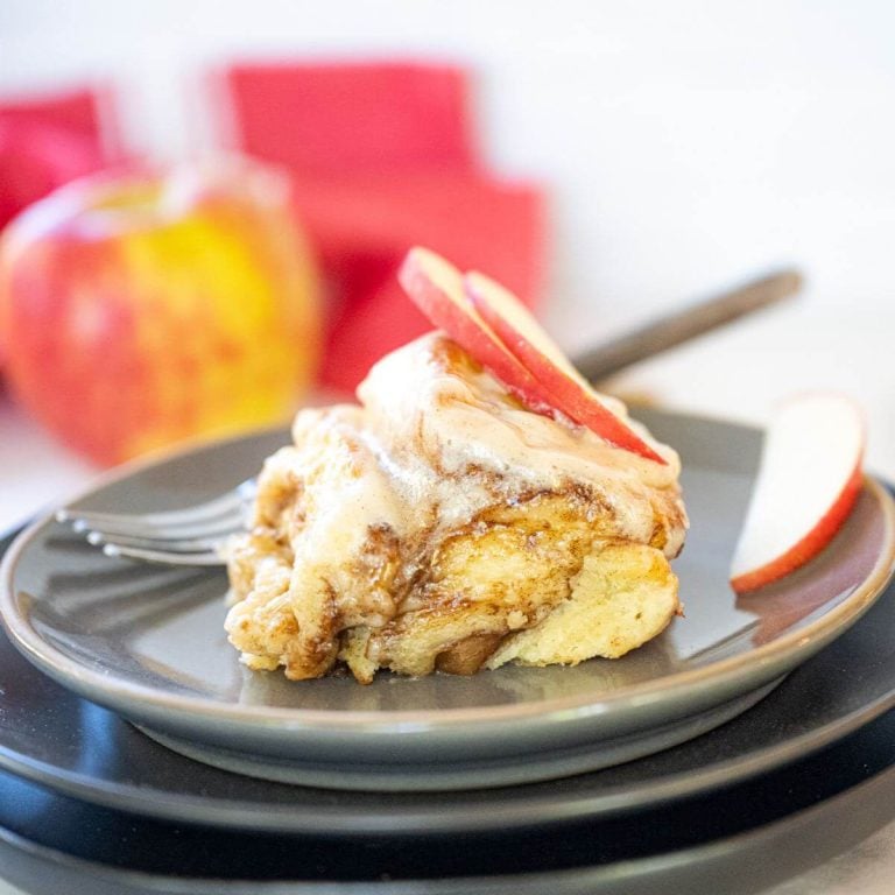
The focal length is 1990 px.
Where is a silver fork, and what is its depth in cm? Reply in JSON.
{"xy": [231, 509], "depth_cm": 47.7}
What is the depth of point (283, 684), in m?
0.383
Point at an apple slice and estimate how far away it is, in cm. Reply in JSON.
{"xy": [548, 363], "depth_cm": 40.7}
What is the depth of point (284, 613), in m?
0.385
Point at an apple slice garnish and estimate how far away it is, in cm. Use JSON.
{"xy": [801, 486], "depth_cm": 44.1}
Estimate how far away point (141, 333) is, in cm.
62.7
